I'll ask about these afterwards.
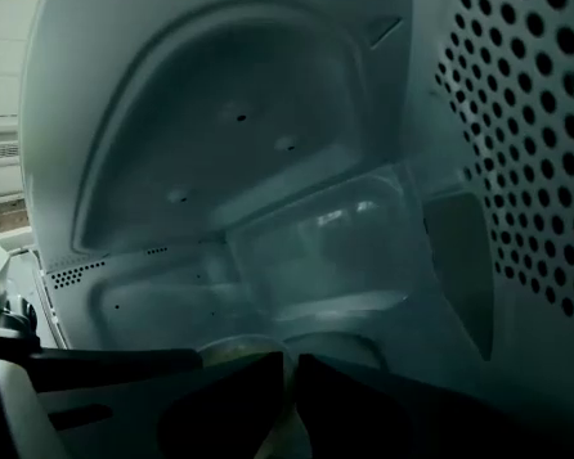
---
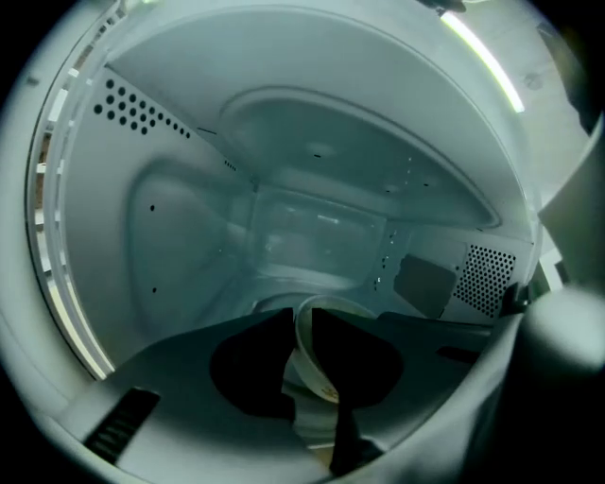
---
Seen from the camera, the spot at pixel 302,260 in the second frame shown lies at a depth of 296 mm.
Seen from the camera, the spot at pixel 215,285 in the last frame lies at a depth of 175 mm.
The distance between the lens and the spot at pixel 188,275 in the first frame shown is 263 mm.
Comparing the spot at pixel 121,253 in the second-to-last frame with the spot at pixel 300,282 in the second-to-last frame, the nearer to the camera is the spot at pixel 121,253 in the second-to-last frame.
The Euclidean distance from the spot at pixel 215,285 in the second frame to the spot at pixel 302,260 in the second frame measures 172 mm.
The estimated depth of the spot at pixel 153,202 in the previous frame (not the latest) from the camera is 158 mm.
